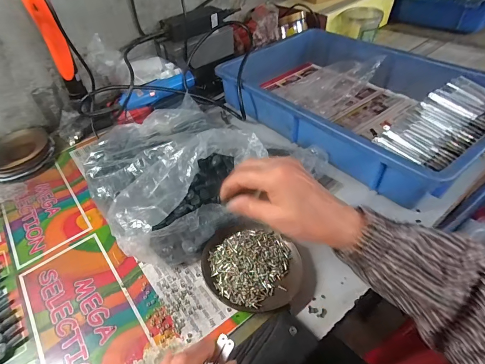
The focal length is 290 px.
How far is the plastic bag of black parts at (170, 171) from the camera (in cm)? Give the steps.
Edge pixels: (125, 254), (248, 131)
Physical size ≈ 27.0 cm
Size in pixels = √((248 − 125)² + (254 − 131)²) = 174 px
Depth = focal length × physical size ÷ size in pixels = 290 × 27.0 ÷ 174 = 45.0 cm
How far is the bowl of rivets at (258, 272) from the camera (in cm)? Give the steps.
Edge pixels: (201, 266), (303, 267)
Physical size ≈ 12.3 cm
Size in pixels = √((303 − 201)² + (267 − 266)²) = 102 px
Depth = focal length × physical size ÷ size in pixels = 290 × 12.3 ÷ 102 = 35.0 cm
